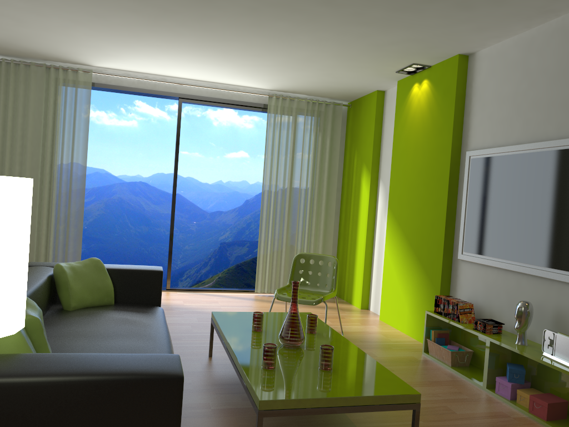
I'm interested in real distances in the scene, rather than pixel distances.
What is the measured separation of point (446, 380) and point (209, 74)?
161 inches

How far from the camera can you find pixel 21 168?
560cm

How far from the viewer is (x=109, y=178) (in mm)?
11696

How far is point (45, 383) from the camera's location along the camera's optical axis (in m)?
1.55

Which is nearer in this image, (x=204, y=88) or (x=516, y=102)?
(x=516, y=102)

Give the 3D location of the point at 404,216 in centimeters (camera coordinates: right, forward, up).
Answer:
(124, 507, -3)

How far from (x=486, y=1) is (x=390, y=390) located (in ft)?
8.34

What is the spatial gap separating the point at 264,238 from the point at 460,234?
9.02 feet

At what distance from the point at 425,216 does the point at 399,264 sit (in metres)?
0.67

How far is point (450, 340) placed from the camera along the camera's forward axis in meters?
4.23

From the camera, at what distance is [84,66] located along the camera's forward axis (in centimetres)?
575

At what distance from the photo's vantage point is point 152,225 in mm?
12109

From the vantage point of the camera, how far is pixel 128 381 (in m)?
1.61

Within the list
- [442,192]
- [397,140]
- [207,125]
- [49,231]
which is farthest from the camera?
[207,125]

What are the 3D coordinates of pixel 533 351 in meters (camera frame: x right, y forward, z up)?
(1.62, 3.20, -0.89)

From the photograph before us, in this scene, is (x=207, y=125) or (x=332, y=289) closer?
(x=332, y=289)

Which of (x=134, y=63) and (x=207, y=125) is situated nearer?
(x=134, y=63)

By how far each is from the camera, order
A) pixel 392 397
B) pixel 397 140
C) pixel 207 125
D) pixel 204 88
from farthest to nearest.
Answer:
pixel 207 125, pixel 204 88, pixel 397 140, pixel 392 397

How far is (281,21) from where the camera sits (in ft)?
12.7

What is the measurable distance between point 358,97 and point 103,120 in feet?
24.3

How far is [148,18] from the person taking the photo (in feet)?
13.1

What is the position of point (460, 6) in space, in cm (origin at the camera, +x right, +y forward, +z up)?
(120, 334, 140)

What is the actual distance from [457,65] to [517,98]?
0.79 meters
